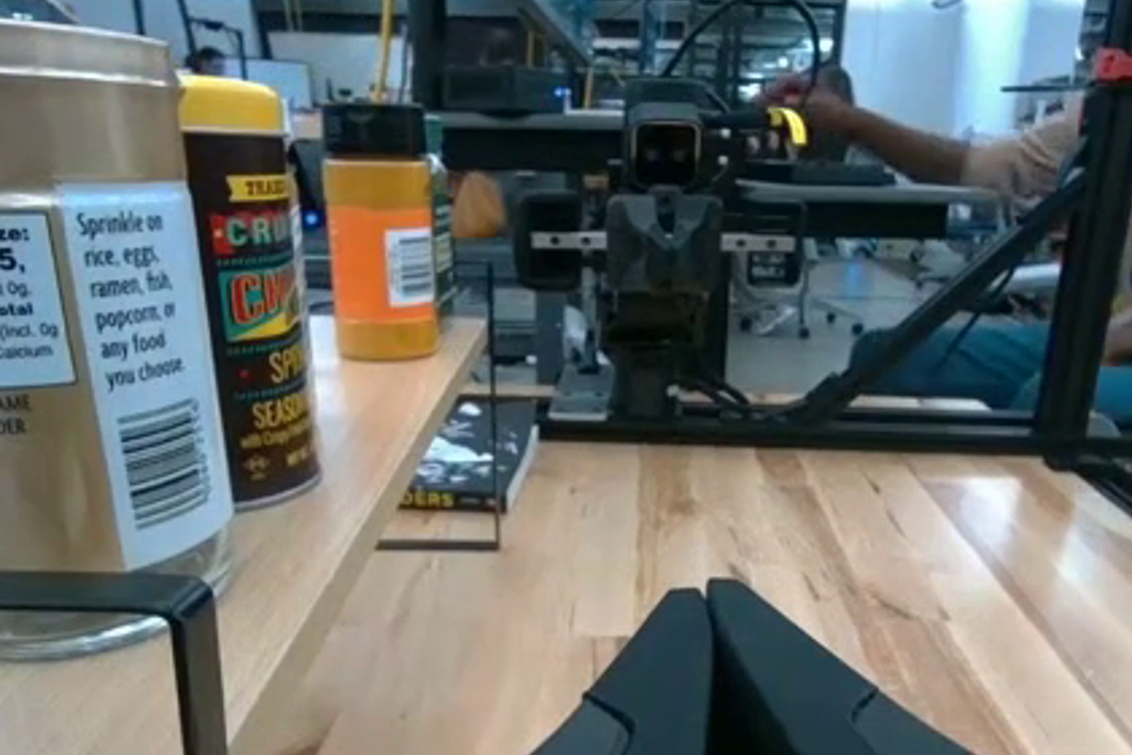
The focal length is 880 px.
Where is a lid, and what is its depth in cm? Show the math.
Location: (370, 128)
Endpoints: (324, 130), (424, 130)
Span in the image = 424 - 324 = 100 px
Physical span ≈ 4.3 cm
Depth = focal length * physical span / span in the image = 880 * 4.3 / 100 = 37.8 cm
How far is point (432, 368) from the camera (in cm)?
40.1
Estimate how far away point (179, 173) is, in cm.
17.4
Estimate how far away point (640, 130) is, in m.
0.554
